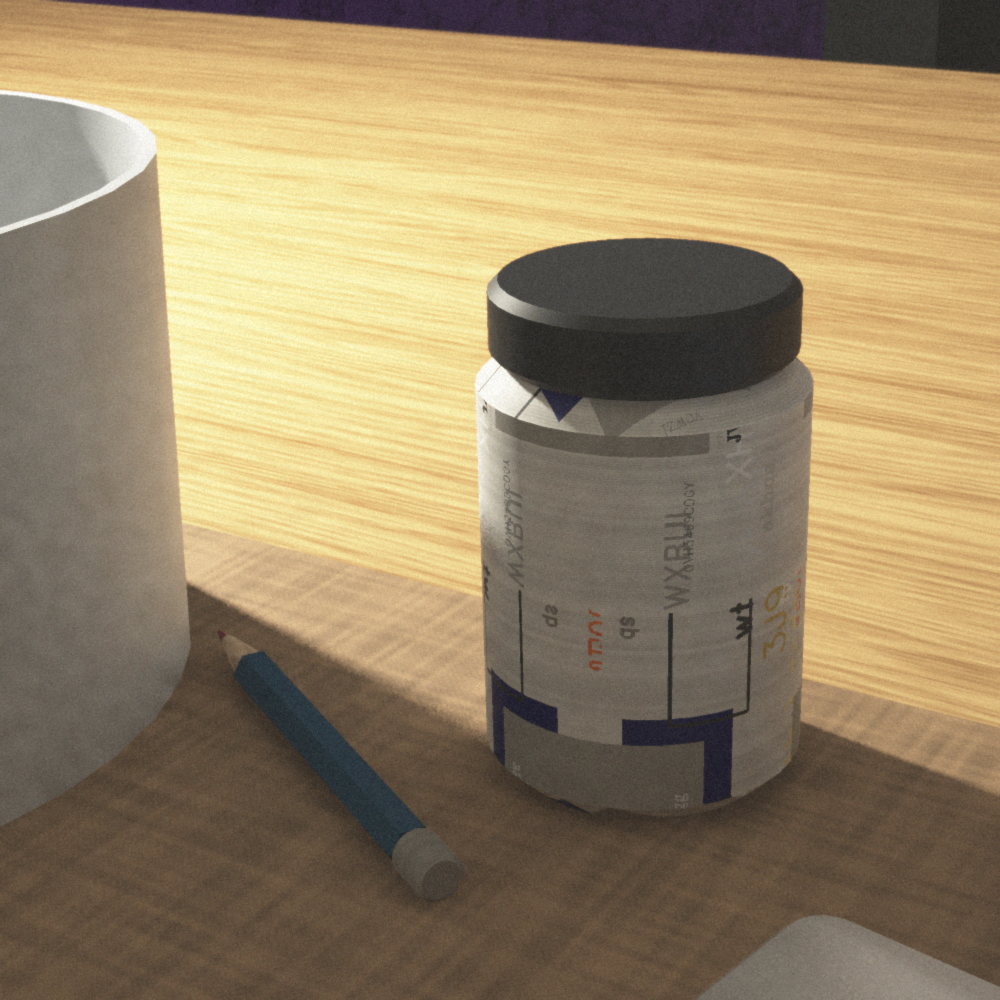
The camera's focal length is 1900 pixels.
| the pencil seen at (347, 775) depth | 36.6 centimeters |
| the jar seen at (644, 522) ↔ the pencil seen at (347, 775) distance | 8.0 centimeters |
| deeper of the spot at (476, 689) and the spot at (152, 988) | the spot at (476, 689) |
| 3D dist the spot at (152, 988) to the spot at (0, 267) | 12.8 centimeters |
| range to the jar seen at (644, 522) | 33.5 centimeters |
| the spot at (0, 267) distance from lens | 33.6 centimeters |
| measured distance the spot at (496, 251) to the spot at (795, 750) | 41.6 centimeters |
| the spot at (496, 251) vs the spot at (795, 750) nearer camera | the spot at (795, 750) |
